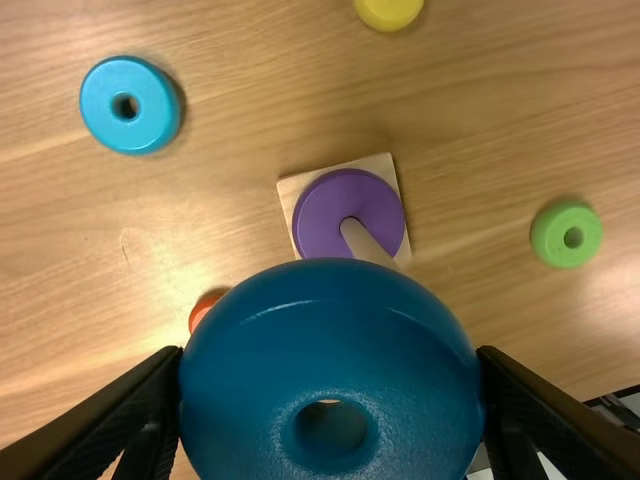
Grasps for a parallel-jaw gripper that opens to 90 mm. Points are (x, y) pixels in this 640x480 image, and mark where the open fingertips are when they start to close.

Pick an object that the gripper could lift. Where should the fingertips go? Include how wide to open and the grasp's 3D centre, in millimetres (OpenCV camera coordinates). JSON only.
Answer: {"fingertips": [[542, 275], [578, 189]], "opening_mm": 74, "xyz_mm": [193, -4, 316]}

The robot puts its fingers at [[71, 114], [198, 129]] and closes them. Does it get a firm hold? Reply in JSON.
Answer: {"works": true}

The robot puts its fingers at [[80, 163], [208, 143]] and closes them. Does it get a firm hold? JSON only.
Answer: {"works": false, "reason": "slips"}

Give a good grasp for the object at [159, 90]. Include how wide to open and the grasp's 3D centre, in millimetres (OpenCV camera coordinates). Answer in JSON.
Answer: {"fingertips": [[124, 168], [147, 44]], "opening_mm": 84, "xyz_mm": [-128, -88, 265]}

